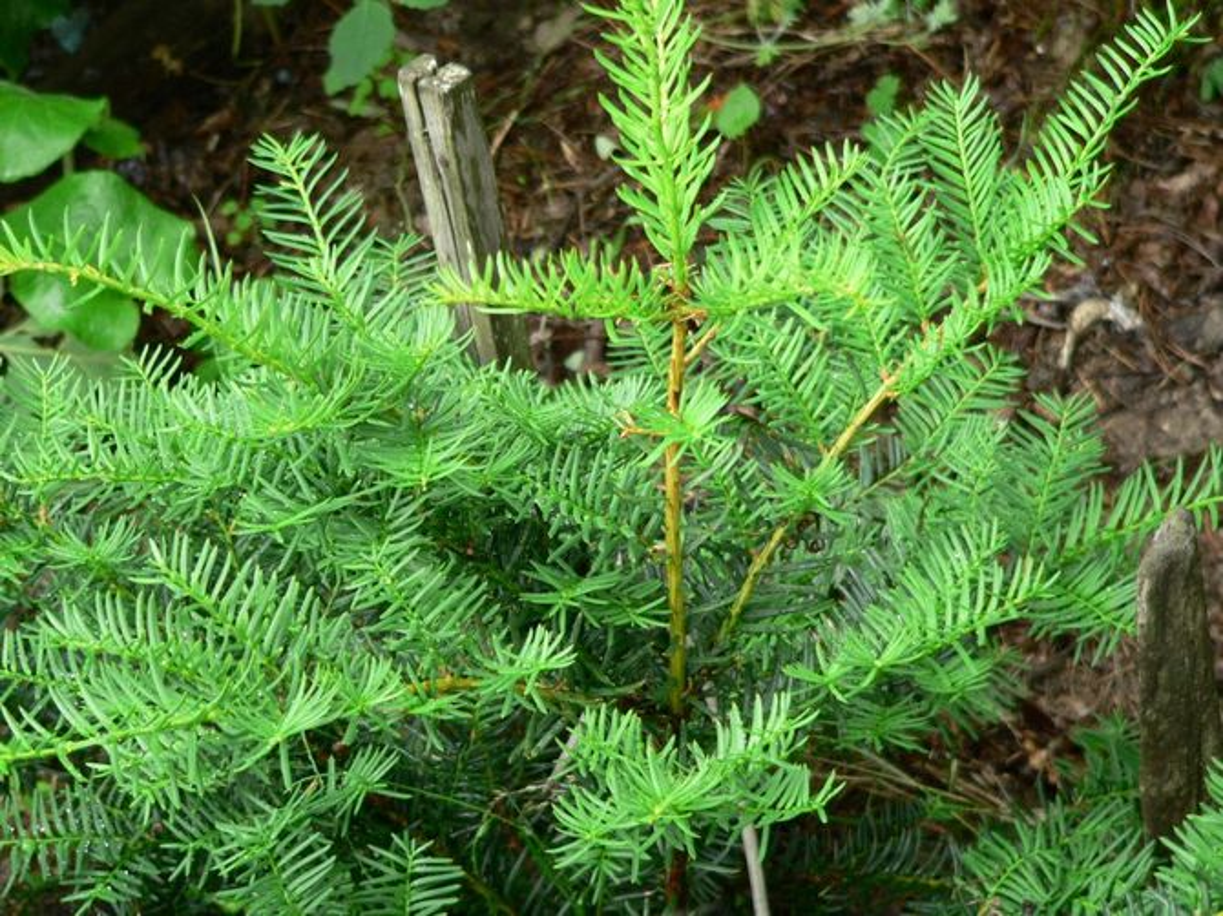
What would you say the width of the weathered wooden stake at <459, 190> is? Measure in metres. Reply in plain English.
My estimate is 0.04 m.

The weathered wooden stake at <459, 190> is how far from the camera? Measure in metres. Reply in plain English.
Close to 1.39 m.

